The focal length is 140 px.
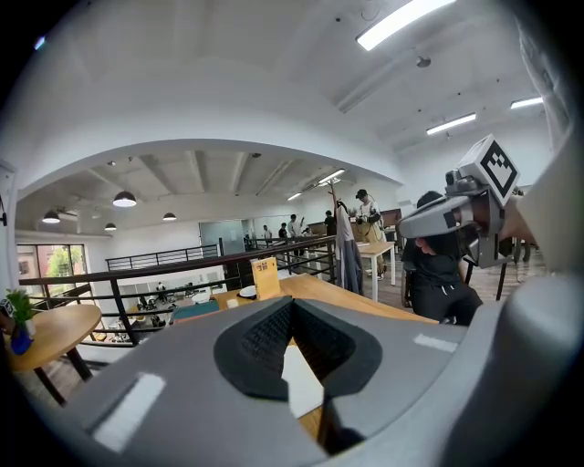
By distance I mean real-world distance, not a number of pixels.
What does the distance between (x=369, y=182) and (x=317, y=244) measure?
14.528 feet

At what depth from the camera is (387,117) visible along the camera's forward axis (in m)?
2.280

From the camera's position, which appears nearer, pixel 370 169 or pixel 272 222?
pixel 370 169

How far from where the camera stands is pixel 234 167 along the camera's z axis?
13.537ft

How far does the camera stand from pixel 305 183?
18.052ft

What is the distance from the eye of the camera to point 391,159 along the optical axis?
123.33 inches

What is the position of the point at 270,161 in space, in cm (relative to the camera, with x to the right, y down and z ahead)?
(-63.9, -224.5, 418.8)

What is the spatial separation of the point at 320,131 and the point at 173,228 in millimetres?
6107

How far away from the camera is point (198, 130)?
1.039 meters

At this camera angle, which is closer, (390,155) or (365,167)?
(365,167)

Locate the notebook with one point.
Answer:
(302,380)

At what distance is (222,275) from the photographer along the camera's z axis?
4749 millimetres

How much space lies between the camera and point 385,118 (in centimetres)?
231.8

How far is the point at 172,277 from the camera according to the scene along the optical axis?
3806 mm

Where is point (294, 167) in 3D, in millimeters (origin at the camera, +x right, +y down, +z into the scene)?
(145, -2208, 4539)

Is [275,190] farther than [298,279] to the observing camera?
Yes

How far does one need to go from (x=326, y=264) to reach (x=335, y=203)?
1099 mm

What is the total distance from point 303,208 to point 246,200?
2460mm
